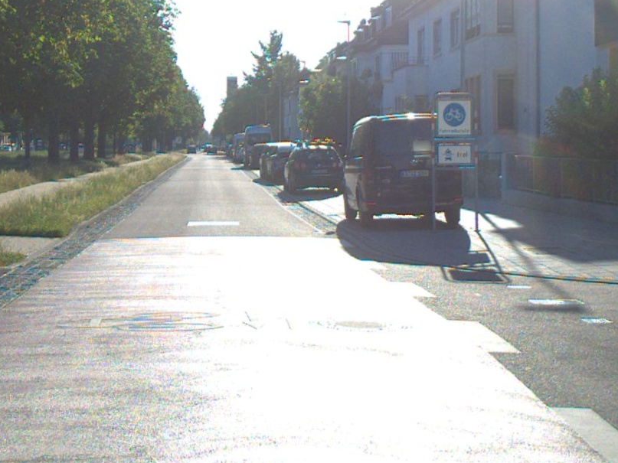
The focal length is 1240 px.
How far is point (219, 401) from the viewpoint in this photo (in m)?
7.09

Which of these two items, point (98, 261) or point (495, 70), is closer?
point (98, 261)

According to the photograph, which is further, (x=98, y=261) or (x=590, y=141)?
(x=590, y=141)

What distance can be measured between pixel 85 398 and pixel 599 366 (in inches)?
140

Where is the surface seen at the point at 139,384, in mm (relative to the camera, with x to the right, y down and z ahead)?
(-1036, 891, 7582)

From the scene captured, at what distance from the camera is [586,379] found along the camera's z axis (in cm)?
811

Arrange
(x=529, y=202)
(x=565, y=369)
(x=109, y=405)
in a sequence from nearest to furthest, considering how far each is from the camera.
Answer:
(x=109, y=405)
(x=565, y=369)
(x=529, y=202)

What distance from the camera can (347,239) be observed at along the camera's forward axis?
65.3 ft

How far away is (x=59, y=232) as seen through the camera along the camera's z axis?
20.9m

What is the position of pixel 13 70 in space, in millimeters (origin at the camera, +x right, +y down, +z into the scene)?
(-11665, -6044, 47981)

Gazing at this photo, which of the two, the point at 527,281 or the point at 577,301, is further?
the point at 527,281

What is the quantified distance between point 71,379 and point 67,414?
0.88 metres

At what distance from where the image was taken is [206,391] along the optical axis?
7303mm

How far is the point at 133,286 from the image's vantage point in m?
12.4

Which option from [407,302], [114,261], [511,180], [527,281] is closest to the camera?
[407,302]

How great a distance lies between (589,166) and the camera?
23.5m

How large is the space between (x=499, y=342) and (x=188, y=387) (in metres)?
2.82

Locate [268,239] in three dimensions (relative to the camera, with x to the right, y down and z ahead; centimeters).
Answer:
(-63, 12, 1935)

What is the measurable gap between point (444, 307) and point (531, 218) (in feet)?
39.8

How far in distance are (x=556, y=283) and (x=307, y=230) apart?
27.4ft

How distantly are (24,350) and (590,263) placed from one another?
29.6 ft

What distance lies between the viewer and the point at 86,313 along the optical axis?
1037 cm

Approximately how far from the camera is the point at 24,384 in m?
7.42
